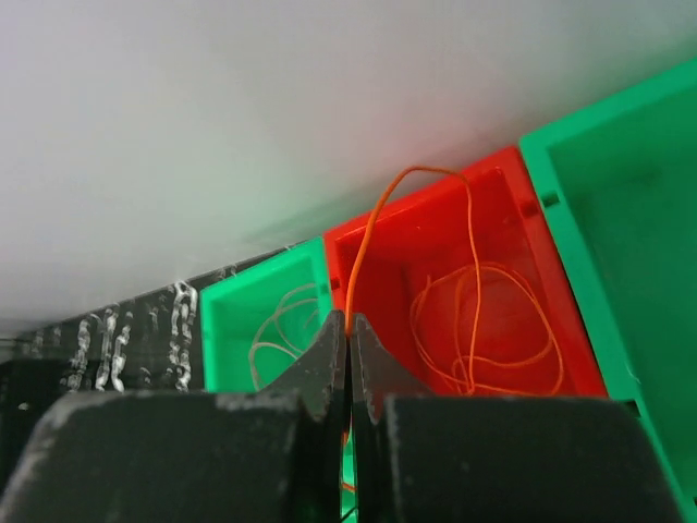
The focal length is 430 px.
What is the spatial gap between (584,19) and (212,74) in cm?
14.6

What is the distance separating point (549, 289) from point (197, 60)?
0.170 m

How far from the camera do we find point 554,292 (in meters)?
0.178

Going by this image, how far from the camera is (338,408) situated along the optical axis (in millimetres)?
72

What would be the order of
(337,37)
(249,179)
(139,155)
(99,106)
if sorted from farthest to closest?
(249,179), (139,155), (99,106), (337,37)

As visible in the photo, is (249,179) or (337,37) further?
(249,179)

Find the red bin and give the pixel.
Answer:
[512,218]

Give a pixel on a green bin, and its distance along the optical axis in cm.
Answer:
(223, 316), 31.8 cm

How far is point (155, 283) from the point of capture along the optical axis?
47.8cm

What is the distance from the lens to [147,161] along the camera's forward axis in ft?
0.760

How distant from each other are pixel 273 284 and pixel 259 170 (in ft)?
0.287

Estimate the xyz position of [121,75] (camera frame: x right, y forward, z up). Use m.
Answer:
(-0.093, 0.169, 0.076)

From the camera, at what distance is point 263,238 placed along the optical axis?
0.360m

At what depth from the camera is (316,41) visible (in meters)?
0.161

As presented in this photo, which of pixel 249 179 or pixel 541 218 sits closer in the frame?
pixel 541 218

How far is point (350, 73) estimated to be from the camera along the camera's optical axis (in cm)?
17.9

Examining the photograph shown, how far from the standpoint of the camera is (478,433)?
1.26 inches

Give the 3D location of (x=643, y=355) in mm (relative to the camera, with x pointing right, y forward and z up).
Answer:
(150, 218, -46)

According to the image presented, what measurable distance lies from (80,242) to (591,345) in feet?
1.185
